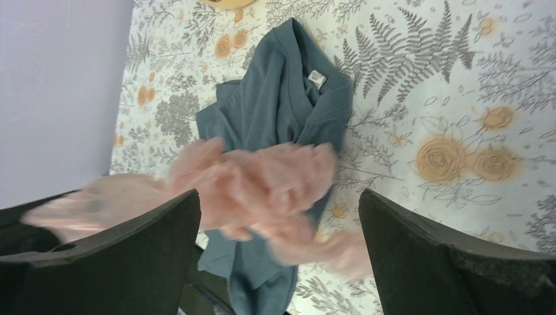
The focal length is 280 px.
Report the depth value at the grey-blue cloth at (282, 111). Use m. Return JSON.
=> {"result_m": 0.355}
